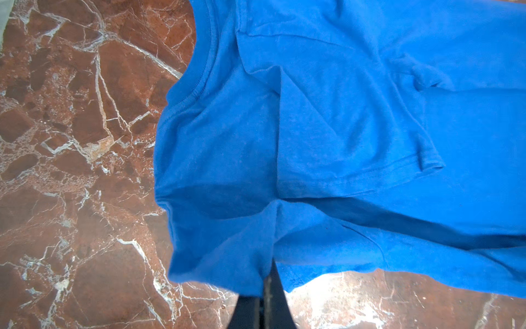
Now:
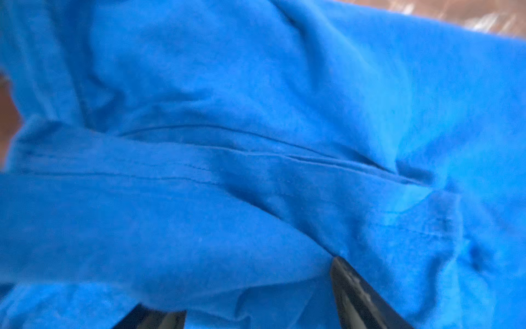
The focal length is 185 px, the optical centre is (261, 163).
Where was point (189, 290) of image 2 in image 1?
moved
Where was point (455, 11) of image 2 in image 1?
out of view
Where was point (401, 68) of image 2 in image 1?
out of view
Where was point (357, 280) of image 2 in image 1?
on the gripper
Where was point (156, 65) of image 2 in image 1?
out of view
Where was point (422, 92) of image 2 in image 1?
out of view
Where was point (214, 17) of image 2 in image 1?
out of view
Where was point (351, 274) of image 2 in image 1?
on the gripper
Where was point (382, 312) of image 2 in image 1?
on the gripper
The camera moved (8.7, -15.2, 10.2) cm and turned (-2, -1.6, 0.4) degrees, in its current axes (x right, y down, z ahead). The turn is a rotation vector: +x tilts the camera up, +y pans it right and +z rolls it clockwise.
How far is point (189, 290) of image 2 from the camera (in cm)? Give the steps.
Same point in image 1: it moved, so can't triangulate
Depth by eye ≈ 8.0 cm
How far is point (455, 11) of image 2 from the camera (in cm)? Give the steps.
Same point in image 1: out of view, so can't triangulate
Depth by eye ≈ 10.3 cm
